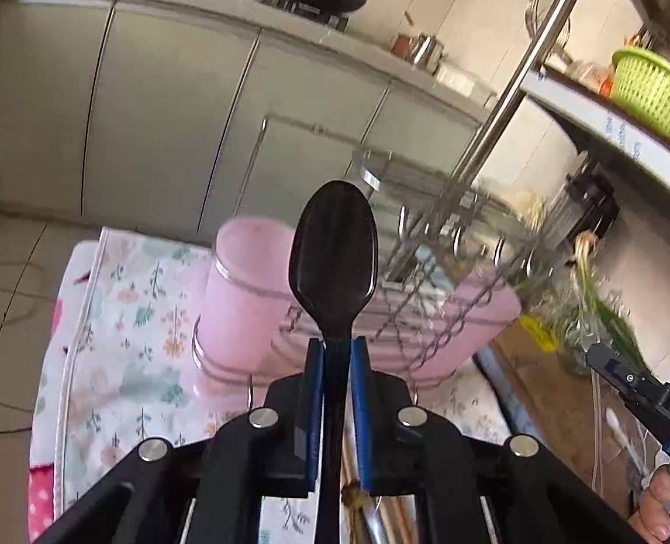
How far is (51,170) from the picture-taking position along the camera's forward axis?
2.570 feet

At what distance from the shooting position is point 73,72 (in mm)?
632

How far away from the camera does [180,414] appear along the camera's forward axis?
0.272 m

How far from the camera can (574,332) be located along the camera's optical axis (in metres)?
0.510

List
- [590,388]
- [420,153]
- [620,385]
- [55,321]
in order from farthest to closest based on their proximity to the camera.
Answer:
1. [420,153]
2. [590,388]
3. [55,321]
4. [620,385]

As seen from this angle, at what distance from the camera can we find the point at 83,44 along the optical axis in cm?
59.3

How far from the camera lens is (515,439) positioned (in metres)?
0.070

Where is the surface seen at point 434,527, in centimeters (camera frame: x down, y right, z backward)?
(4.5, 1.7, -5.0)

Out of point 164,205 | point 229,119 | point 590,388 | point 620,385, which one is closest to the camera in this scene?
point 620,385

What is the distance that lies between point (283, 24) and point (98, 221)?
31.55 inches

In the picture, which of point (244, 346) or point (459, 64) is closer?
point (244, 346)

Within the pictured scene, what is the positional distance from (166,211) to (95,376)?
878 millimetres

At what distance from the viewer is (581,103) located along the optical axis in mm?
401

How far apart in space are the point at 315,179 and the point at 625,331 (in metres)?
0.927

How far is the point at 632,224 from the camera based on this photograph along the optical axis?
0.615m

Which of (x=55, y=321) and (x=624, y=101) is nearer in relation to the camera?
(x=55, y=321)

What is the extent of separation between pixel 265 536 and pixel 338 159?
997 mm

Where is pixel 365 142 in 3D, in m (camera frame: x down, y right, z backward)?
(-0.389, 0.092, -1.036)

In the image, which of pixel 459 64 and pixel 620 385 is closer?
pixel 620 385

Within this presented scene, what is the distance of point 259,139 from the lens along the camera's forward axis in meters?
0.934

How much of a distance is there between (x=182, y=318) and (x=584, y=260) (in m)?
0.641

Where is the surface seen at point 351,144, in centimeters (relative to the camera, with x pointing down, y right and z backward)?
(-38.1, 4.9, -102.6)

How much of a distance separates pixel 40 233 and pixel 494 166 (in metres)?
1.464
